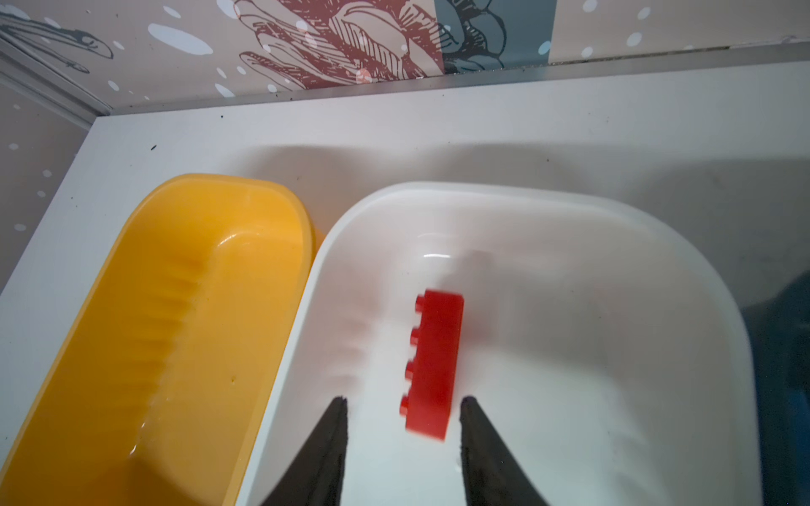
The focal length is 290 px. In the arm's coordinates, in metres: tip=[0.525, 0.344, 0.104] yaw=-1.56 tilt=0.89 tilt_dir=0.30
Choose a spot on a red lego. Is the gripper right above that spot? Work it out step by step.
Red lego: at (425, 405)
Where the gripper would land: (437, 396)
Error right in the image: about -0.007 m
Error up in the image: about -0.004 m
Image right, in the arm's axes = (cos(yaw), sin(yaw)) = (cos(-1.56), sin(-1.56)) = (0.011, -1.000)
Image up, in the arm's axes = (-sin(yaw), cos(yaw)) = (1.000, 0.011)
Move = error right * image right + error up * image up = -0.007 * (0.011, -1.000) + (-0.004) * (1.000, 0.011) = (-0.004, 0.007) m
Goal = tip + move = (0.525, 0.344) + (-0.004, 0.007) = (0.521, 0.351) m
Distance to move = sqrt((-0.004)^2 + 0.007^2) = 0.008 m
Lined up (within 0.02 m)? 0.008 < 0.02, so yes
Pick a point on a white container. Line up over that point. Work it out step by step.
White container: at (606, 373)
Where the gripper would land: (437, 396)
Error right in the image: about 0.082 m
Error up in the image: about 0.010 m
Image right, in the arm's axes = (cos(yaw), sin(yaw)) = (cos(-1.56), sin(-1.56)) = (0.011, -1.000)
Image up, in the arm's axes = (-sin(yaw), cos(yaw)) = (1.000, 0.011)
Move = error right * image right + error up * image up = 0.082 * (0.011, -1.000) + 0.010 * (1.000, 0.011) = (0.011, -0.082) m
Goal = tip + move = (0.525, 0.344) + (0.011, -0.082) = (0.536, 0.262) m
Distance to move = sqrt(0.011^2 + (-0.082)^2) = 0.083 m
Already lined up (within 0.02 m)? 0.083 >= 0.02, so no
